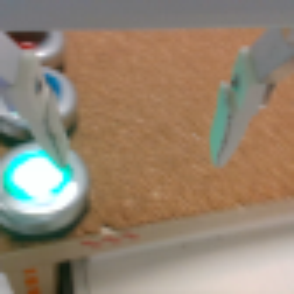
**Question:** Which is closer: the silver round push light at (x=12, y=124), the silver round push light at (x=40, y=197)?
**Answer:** The silver round push light at (x=40, y=197).

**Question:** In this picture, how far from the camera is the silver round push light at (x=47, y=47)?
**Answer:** Roughly 33.5 cm.

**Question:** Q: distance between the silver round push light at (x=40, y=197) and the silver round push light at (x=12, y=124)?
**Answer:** Roughly 7.1 cm.

